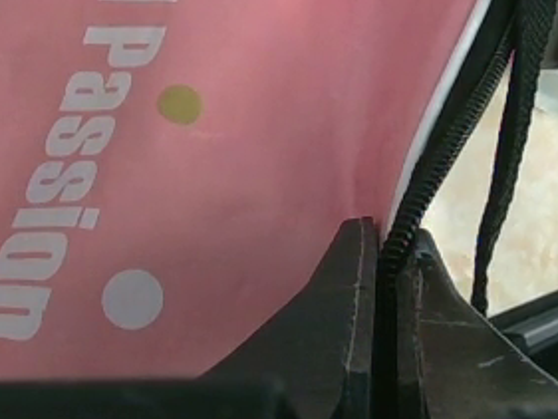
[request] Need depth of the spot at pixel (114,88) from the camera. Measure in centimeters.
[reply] 17.7 centimeters
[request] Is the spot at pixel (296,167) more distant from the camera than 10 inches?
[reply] no
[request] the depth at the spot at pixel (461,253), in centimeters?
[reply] 49.6 centimeters
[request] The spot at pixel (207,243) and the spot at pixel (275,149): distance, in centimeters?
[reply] 2.6 centimeters
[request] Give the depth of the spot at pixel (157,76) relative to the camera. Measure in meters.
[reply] 0.178 meters
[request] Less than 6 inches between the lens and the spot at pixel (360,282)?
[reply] yes
